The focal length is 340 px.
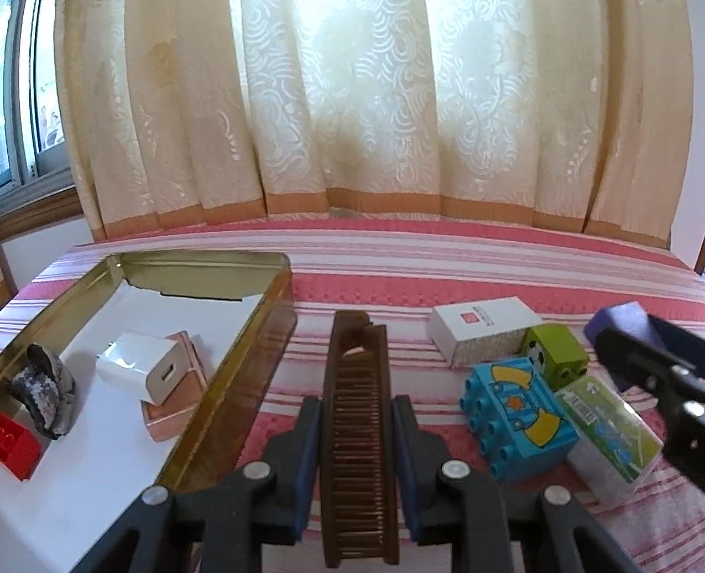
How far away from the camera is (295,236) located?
1.358 feet

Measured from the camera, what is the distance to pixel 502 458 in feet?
0.431

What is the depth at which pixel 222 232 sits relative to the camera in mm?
442

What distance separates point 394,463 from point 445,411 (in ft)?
0.323

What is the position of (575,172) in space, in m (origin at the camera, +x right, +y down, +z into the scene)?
(0.341, -0.185, 0.417)

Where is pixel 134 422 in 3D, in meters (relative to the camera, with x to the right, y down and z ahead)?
(-0.133, 0.078, 0.161)

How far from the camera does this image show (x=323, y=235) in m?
0.417

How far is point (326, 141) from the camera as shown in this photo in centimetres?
43.5

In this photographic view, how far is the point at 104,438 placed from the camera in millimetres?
147

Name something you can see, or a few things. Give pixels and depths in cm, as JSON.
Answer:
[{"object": "green brick", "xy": [556, 355], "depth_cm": 17.7}, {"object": "striped bedspread", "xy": [476, 275], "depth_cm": 32.8}, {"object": "brown comb", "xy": [360, 441], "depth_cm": 10.1}, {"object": "gold tin", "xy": [233, 386], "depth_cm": 14.9}, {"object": "charger", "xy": [147, 366], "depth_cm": 14.8}]

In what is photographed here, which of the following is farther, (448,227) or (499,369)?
(448,227)

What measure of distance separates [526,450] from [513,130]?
0.414m

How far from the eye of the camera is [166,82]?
0.351 meters

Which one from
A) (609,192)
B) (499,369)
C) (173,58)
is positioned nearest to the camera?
(499,369)

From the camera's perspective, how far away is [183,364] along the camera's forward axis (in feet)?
0.572

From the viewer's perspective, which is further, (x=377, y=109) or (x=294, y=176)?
(x=294, y=176)

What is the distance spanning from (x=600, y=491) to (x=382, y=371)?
0.140 meters

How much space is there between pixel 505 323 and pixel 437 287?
0.323 ft
